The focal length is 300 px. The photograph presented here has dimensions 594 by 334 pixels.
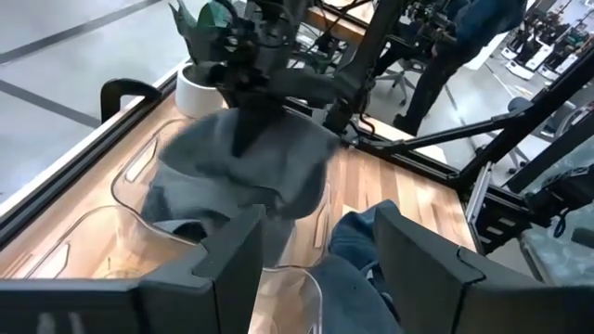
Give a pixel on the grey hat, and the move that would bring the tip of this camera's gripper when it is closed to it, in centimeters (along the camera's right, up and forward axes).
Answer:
[242, 167], offset (-8.0, 2.2, 26.2)

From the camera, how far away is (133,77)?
2.144 meters

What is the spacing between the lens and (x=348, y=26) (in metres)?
1.637

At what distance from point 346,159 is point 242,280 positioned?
0.671 metres

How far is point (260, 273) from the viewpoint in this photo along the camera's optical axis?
0.095 metres

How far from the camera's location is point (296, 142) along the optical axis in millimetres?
366

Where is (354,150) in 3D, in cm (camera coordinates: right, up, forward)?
(14.0, 4.9, 77.0)

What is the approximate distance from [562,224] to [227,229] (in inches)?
40.73

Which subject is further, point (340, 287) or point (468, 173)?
point (468, 173)

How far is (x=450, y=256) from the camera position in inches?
2.73

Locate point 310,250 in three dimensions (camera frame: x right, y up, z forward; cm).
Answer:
(1.8, -13.2, 49.5)

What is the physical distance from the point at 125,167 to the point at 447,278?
51.3 centimetres

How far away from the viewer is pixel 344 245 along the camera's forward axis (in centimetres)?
49.1

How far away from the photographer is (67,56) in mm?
2056

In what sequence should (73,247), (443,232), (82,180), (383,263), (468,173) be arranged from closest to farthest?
1. (383,263)
2. (73,247)
3. (82,180)
4. (443,232)
5. (468,173)

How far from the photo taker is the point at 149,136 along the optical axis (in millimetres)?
541

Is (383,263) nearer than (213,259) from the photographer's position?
No

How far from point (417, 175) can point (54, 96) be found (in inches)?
80.36
